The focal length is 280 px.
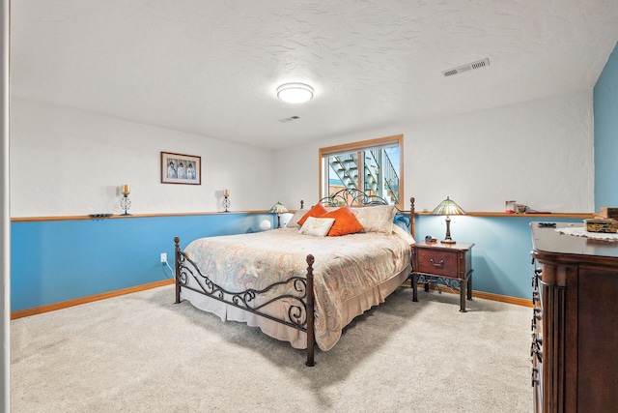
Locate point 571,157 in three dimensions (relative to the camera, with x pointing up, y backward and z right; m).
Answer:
(0.51, -2.90, 2.70)

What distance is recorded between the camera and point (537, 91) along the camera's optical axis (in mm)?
2852

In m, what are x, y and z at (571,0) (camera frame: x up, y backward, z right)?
(1.16, -1.58, 1.47)

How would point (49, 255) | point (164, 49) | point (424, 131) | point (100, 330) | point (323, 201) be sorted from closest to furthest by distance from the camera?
1. point (164, 49)
2. point (100, 330)
3. point (49, 255)
4. point (424, 131)
5. point (323, 201)

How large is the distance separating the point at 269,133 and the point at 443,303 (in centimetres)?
339

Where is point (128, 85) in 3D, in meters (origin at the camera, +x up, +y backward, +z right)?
(1.15, -2.68, -1.71)

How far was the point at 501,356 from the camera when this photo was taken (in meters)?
2.04

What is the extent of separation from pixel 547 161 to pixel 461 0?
231 centimetres

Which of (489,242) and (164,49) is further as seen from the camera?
(489,242)

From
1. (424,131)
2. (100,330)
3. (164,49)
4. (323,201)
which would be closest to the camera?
(164,49)

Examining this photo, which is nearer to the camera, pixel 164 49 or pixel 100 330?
pixel 164 49

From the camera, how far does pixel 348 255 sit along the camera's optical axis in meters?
2.39

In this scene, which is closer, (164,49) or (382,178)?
(164,49)

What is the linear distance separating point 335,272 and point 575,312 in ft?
5.04

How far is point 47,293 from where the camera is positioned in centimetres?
306

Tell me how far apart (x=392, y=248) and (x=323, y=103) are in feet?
5.81

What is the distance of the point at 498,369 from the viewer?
1.88 m

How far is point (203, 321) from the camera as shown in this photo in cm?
268

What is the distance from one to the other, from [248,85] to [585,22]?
2493 millimetres

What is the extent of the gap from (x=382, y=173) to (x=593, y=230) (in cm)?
430

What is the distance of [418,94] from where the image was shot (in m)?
2.92

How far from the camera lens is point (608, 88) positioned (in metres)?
2.25

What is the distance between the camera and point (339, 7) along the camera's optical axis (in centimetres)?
165
